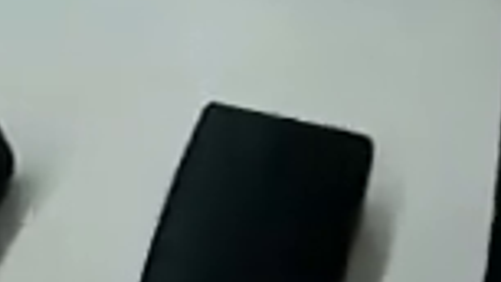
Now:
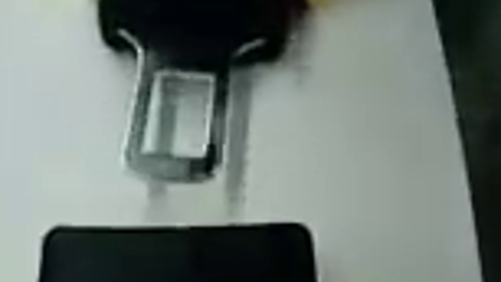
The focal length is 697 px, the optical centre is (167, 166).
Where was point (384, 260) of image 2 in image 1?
[428, 194]
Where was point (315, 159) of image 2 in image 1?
[395, 120]
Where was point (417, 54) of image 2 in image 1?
[489, 69]
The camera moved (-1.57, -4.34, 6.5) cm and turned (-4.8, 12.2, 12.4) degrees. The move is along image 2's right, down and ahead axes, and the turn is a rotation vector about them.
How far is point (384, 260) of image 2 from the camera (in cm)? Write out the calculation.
In image 1: (428, 194)
Lens distortion: too large to triangulate
Estimated depth ≈ 15.4 cm
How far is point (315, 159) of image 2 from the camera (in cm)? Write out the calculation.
In image 1: (395, 120)
Lens distortion: too large to triangulate
Estimated depth ≈ 16.8 cm
